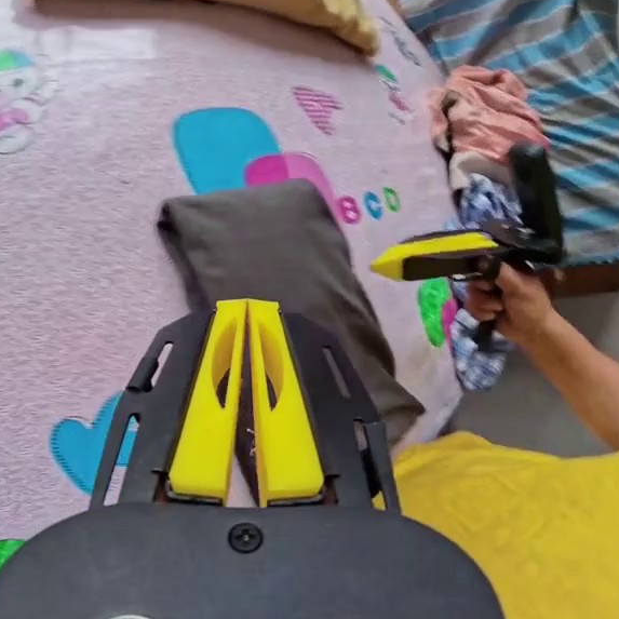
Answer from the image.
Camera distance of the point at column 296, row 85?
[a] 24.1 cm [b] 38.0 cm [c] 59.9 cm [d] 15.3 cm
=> [b] 38.0 cm
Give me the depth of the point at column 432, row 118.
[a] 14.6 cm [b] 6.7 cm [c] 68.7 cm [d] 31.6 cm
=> [c] 68.7 cm
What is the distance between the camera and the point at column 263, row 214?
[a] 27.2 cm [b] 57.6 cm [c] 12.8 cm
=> [a] 27.2 cm
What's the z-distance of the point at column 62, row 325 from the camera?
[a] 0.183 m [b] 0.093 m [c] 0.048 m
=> [a] 0.183 m
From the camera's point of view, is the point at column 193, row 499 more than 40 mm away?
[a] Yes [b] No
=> [a] Yes
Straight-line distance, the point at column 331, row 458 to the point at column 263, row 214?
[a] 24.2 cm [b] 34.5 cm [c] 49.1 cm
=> [a] 24.2 cm
